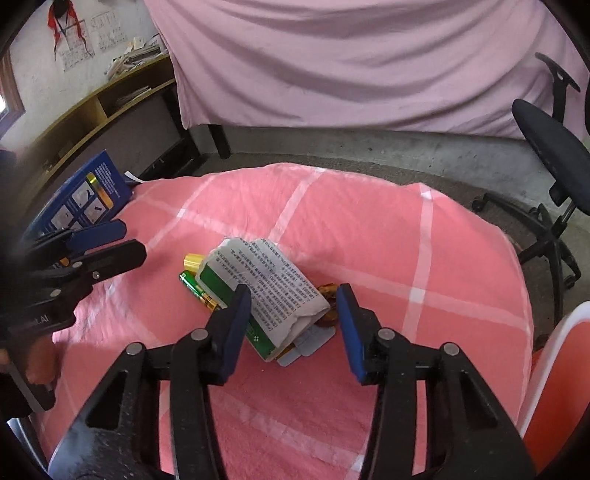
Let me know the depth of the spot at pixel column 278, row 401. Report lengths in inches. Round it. It's 4 inches away.
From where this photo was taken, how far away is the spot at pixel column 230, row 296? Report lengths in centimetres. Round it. Maybe 12 centimetres.
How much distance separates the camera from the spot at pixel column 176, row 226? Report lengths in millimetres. Looks like 189 millimetres.
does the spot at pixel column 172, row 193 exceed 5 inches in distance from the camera Yes.
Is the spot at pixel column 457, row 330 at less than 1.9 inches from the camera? No.
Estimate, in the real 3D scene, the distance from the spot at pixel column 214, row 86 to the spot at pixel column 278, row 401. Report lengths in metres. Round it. ~1.08 metres
